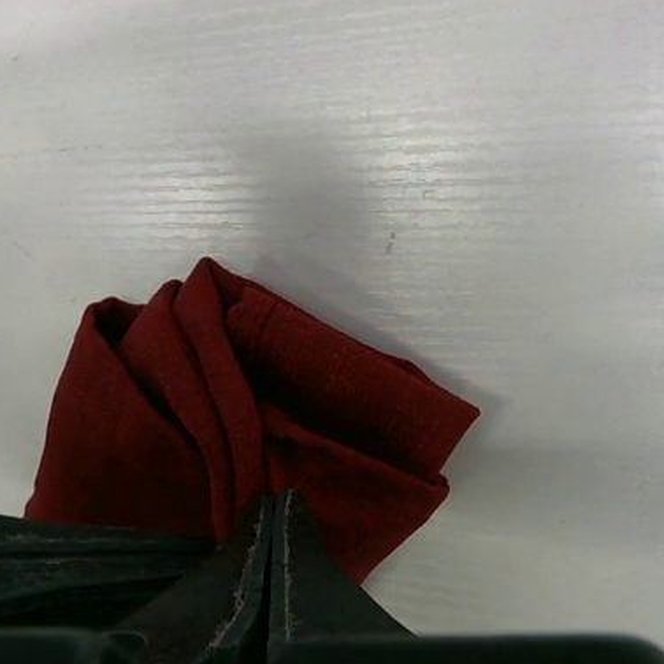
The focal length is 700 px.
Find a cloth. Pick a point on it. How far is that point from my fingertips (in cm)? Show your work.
Where the fingertips would meet: at (277, 511), depth ≈ 14.9 cm
Cloth: at (206, 397), depth ≈ 16.2 cm
Ahead = object depth - fingertip depth = 16.2 - 14.9 = 1.3 cm
Right of the fingertips ≈ -1.7 cm
Down from the fingertips ≈ -2.5 cm
Distance = sqrt(ahead^2 + right^2 + down^2) = sqrt(1.3^2 + (-1.7)^2 + (-2.5)^2) = 3.3 cm
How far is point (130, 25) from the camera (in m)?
0.174
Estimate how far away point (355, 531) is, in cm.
16.6
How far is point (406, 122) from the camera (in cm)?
15.7
